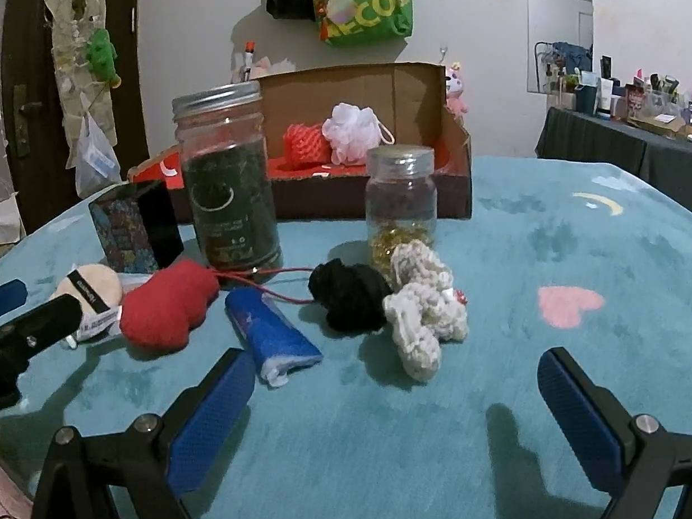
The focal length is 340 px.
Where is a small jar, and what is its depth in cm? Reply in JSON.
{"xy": [400, 205], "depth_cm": 19.1}
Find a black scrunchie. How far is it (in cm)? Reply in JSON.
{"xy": [349, 294], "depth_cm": 15.9}
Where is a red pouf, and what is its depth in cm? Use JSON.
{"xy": [304, 147], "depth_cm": 41.6}
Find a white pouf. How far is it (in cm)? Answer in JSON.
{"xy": [352, 133], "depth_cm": 42.2}
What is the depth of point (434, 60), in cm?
113.3
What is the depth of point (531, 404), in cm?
12.5
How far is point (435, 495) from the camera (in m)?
0.094
